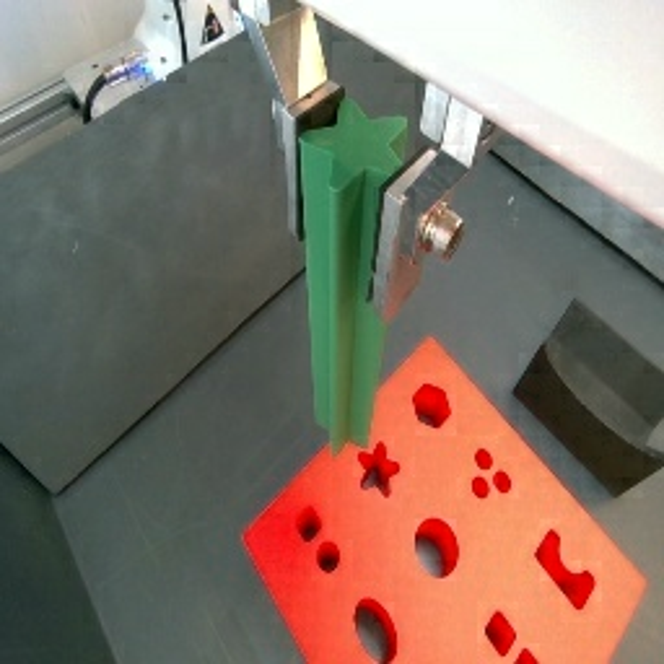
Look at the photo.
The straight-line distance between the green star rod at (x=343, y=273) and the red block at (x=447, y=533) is 0.259 meters.
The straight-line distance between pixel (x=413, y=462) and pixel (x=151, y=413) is 0.273 meters.
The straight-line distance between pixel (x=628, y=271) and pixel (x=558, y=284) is 0.096 meters.
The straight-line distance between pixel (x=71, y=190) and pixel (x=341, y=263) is 0.324 meters.
